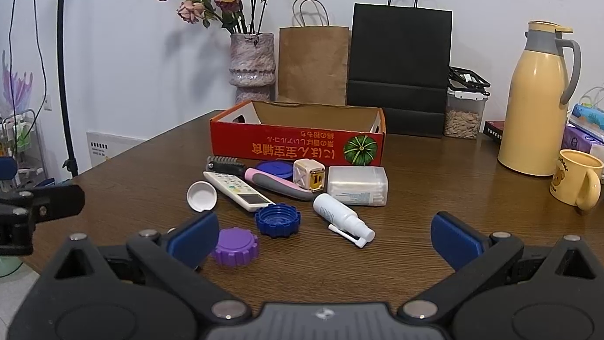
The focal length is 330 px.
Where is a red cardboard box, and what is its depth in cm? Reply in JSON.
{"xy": [331, 135], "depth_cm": 56.9}
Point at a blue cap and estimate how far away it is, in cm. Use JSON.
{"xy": [277, 221], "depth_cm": 37.4}
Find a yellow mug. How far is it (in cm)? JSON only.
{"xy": [574, 185], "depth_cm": 43.1}
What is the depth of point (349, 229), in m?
0.370
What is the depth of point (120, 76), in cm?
109.3
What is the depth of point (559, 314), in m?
0.045
